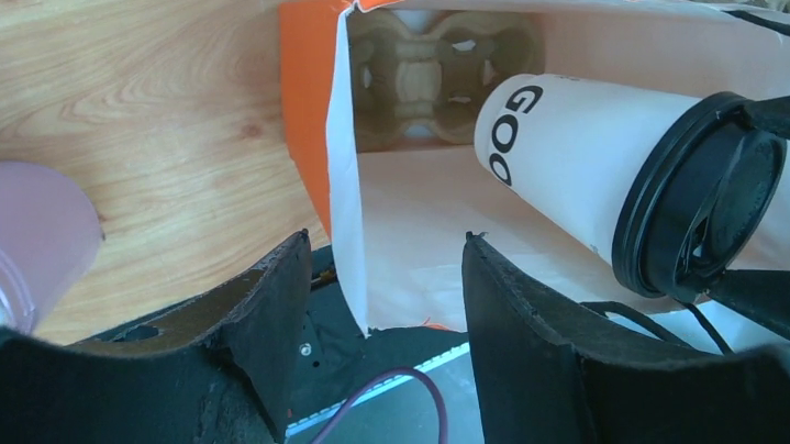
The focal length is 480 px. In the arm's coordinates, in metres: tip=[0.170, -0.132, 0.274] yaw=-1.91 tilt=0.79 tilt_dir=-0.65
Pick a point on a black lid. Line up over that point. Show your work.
Black lid: pixel (703, 186)
Going straight down, the gripper lands at: (292, 159)
Gap right in the image ≈ 0.113 m
Gap up in the image ≈ 0.017 m (as if seen from straight overhead; perspective puts the point's pixel below the landing spot)
Image right, in the arm's axes = (cos(yaw), sin(yaw)) = (cos(-1.91), sin(-1.91)) = (-0.333, -0.943)
Image up, in the arm's axes = (-sin(yaw), cos(yaw)) = (0.943, -0.333)
Move = gap right × image right + gap up × image up = 0.113 × (-0.333, -0.943) + 0.017 × (0.943, -0.333) = (-0.022, -0.112) m
Target = tip + move = (0.170, -0.132) + (-0.022, -0.112) = (0.148, -0.244) m
Distance to move = √((-0.022)² + (-0.112)²) = 0.114 m
Already lined up (within 0.02 m)? 0.114 ≥ 0.02, so no
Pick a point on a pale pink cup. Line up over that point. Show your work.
Pale pink cup: pixel (8, 212)
Going straight down, the gripper lands at: (292, 159)
Gap right in the image ≈ -0.165 m
Gap up in the image ≈ -0.017 m
Image right, in the arm's axes = (cos(yaw), sin(yaw)) = (cos(-1.91), sin(-1.91)) = (-0.333, -0.943)
Image up, in the arm's axes = (-sin(yaw), cos(yaw)) = (0.943, -0.333)
Move = gap right × image right + gap up × image up = -0.165 × (-0.333, -0.943) + (-0.017) × (0.943, -0.333) = (0.039, 0.161) m
Target = tip + move = (0.170, -0.132) + (0.039, 0.161) = (0.209, 0.029) m
Distance to move = √(0.039² + 0.161²) = 0.166 m
Already lined up (within 0.02 m)? 0.166 ≥ 0.02, so no
